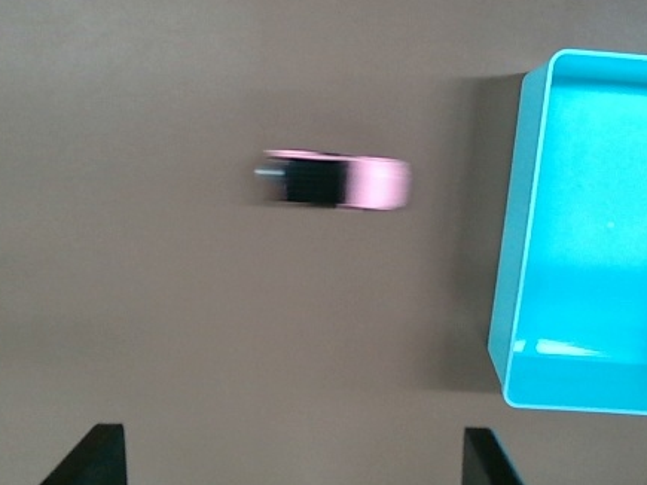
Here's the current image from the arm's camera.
shallower of pixel x=42, y=461 and the empty bin at x=521, y=213 ... empty bin at x=521, y=213
shallower of the jeep at x=335, y=183 and pixel x=574, y=479 ... jeep at x=335, y=183
pixel x=6, y=369 camera distance (mm) ... 650
estimated depth of pixel x=31, y=104 (mm) ... 588
sensor-to-pixel x=188, y=104 distance (mm) ... 582
depth at pixel x=387, y=292 (mm) ... 616
viewer distance to pixel x=430, y=328 (mm) ... 624
